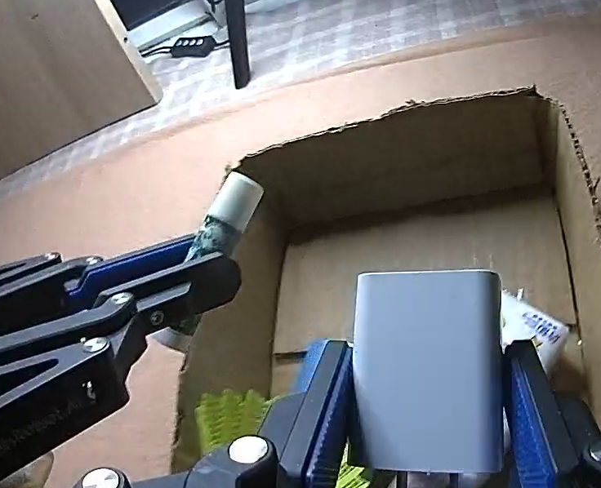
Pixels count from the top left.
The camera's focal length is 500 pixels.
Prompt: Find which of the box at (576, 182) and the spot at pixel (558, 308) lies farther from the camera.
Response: spot at pixel (558, 308)

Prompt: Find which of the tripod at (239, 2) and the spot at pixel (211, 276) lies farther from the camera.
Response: tripod at (239, 2)

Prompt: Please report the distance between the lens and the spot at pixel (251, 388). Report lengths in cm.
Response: 24.6

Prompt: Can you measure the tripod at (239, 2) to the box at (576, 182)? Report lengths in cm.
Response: 33.0

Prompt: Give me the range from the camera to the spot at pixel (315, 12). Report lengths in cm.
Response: 44.8

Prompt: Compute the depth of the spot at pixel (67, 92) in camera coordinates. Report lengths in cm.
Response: 50.7

